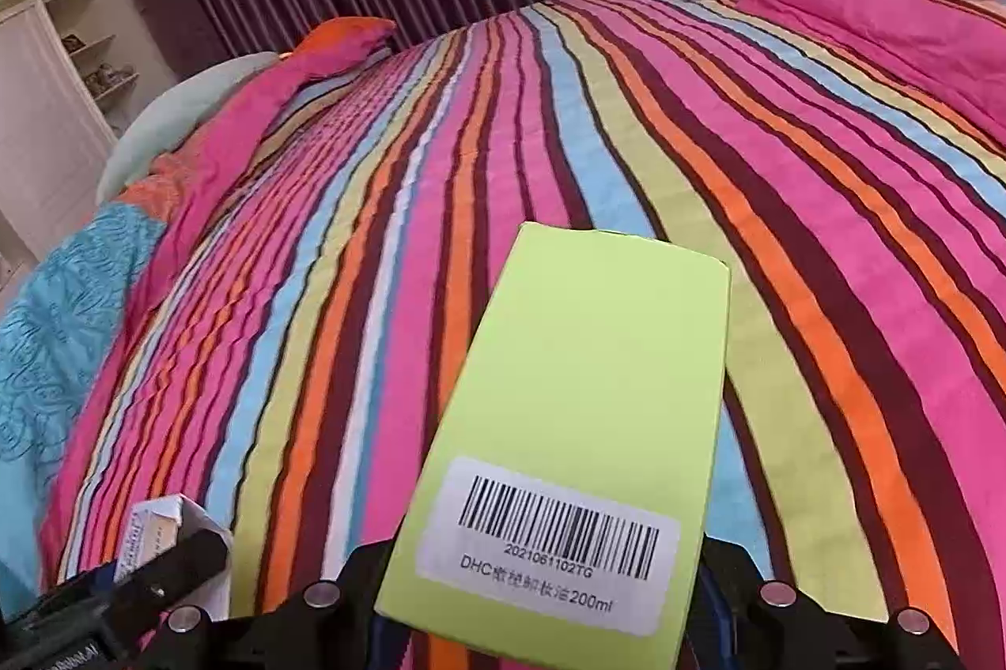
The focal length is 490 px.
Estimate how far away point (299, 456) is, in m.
0.24
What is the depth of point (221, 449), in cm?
27.2
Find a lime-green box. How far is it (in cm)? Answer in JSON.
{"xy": [590, 427], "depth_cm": 7.9}
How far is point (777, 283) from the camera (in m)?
0.21
